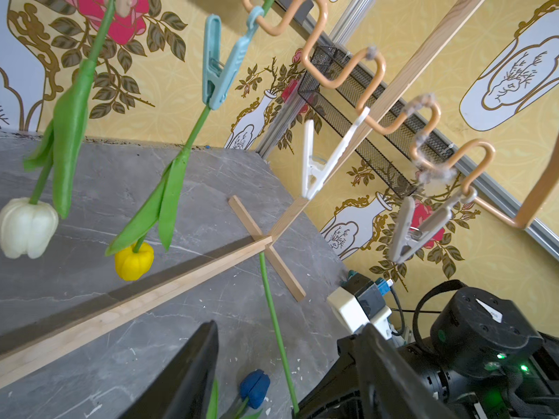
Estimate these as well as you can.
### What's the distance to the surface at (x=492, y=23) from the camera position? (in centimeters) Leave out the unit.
52.3

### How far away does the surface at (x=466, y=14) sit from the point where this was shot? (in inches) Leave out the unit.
11.3

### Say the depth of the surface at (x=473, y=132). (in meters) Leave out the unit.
0.570

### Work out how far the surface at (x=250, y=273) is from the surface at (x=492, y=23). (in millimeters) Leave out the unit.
763

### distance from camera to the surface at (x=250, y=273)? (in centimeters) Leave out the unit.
47.8

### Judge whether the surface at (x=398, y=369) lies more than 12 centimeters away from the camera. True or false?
false

